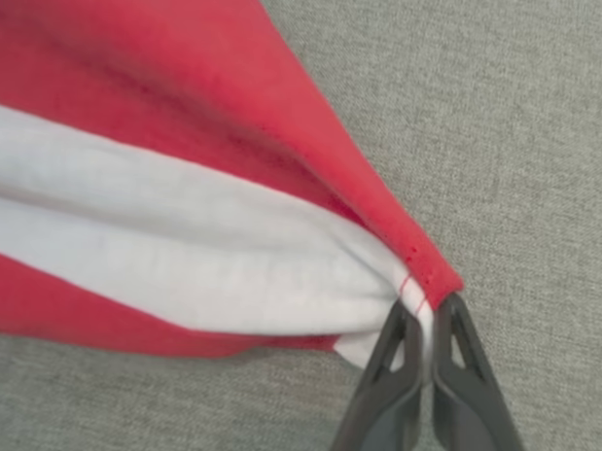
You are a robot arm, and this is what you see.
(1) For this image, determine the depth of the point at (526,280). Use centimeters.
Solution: It's roughly 11 centimeters from the lens.
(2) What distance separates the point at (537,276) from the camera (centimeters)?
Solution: Roughly 11 centimeters from the viewpoint.
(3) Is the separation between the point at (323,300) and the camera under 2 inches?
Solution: no
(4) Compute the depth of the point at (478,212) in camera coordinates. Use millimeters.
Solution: About 122 millimeters from the camera.
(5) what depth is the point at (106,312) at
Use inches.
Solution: About 5 inches from the camera.
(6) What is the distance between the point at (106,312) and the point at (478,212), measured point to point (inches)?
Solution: 4 inches or so.
